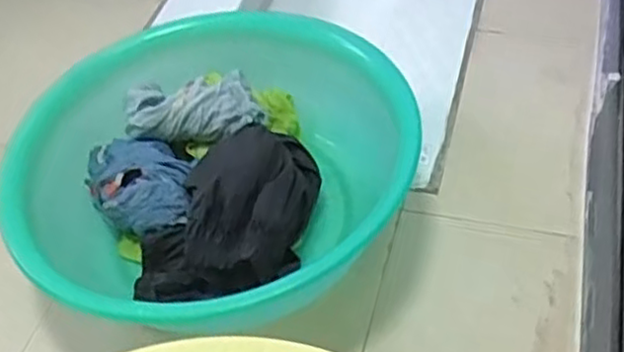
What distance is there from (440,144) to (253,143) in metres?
0.219

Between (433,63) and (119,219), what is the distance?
42.7cm

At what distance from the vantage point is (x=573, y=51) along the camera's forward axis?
0.841 metres

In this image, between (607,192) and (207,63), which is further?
(207,63)

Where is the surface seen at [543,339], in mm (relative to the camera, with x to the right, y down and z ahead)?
(197, 139, 610)

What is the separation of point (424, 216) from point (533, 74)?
0.813 feet

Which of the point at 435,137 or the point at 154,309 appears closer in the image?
the point at 154,309

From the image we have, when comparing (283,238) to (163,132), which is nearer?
(283,238)

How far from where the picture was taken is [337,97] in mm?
735

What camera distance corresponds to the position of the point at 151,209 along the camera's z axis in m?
0.678

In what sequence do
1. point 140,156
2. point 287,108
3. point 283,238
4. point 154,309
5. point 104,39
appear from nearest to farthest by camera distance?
point 154,309
point 283,238
point 140,156
point 287,108
point 104,39

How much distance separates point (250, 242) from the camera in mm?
610

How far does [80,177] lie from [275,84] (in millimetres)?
226

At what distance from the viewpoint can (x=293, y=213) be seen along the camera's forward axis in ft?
2.123

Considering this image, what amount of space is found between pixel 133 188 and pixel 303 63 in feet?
0.710

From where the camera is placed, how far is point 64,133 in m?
0.737

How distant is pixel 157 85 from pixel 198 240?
0.704 ft

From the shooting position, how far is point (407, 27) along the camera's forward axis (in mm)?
924

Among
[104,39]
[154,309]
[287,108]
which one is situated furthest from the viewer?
[104,39]

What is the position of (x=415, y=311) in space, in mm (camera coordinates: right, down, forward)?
(92, 120, 637)

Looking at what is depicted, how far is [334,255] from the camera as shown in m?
0.549

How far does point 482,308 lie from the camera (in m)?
0.639

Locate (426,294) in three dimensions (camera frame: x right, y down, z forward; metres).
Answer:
(0.102, 0.106, 0.644)
